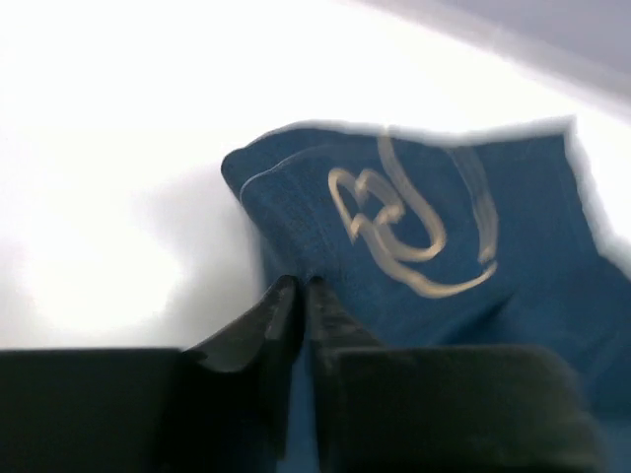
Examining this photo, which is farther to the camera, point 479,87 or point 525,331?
point 479,87

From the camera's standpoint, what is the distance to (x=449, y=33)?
1.263 ft

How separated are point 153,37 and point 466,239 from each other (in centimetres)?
29.1

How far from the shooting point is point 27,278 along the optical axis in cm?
24.3

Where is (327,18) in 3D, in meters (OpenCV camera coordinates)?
(0.009, -0.203, 0.347)

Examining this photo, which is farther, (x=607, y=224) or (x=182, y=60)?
(x=607, y=224)

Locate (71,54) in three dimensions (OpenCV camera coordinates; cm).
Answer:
(-17.8, -13.5, 27.5)

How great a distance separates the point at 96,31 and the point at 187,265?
0.619ft

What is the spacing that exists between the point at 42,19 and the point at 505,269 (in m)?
0.40

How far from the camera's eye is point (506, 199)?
340mm

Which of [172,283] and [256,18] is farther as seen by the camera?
[256,18]

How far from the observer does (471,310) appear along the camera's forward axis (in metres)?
0.28

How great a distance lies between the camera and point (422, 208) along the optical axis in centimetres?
29.3

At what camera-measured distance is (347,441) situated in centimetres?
3.0

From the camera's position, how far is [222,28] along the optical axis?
1.031 feet

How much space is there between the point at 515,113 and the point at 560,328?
219 millimetres

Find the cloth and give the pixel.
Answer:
(424, 227)

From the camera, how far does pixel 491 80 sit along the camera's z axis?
15.49 inches
